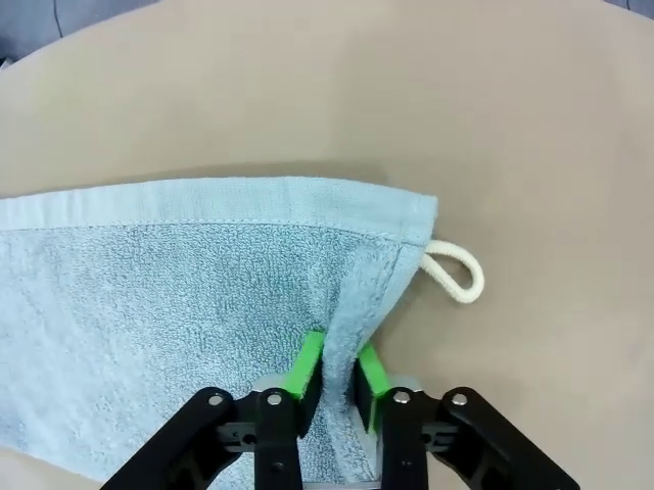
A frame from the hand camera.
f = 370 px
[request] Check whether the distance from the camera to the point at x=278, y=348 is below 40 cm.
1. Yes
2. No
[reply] 1. Yes
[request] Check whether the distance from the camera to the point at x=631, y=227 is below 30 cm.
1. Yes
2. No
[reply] 1. Yes
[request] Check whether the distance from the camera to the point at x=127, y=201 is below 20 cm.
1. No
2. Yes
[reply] 2. Yes
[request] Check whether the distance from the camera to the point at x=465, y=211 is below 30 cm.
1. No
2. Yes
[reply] 2. Yes
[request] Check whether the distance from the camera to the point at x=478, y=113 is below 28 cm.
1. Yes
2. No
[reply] 1. Yes
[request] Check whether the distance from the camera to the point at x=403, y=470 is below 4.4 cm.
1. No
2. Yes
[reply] 1. No
